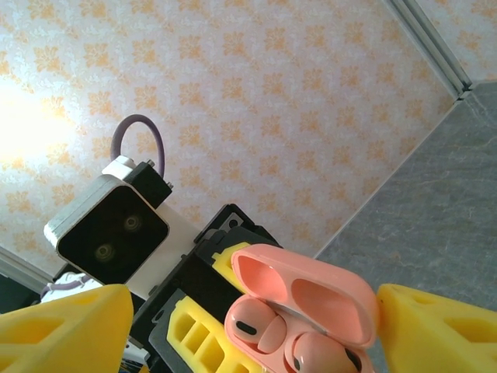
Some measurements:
Q: Is the 3 cm finger gap too small to fit the pink earbud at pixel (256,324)? (Y/N)
A: N
Q: How must the coral-pink case at pixel (316,295) translate in the camera frame (left/right, up/down, forward/back) to arrive where the pink earbud at pixel (256,324) is? Use centimetres.
A: left by 2 cm / down by 1 cm / forward by 1 cm
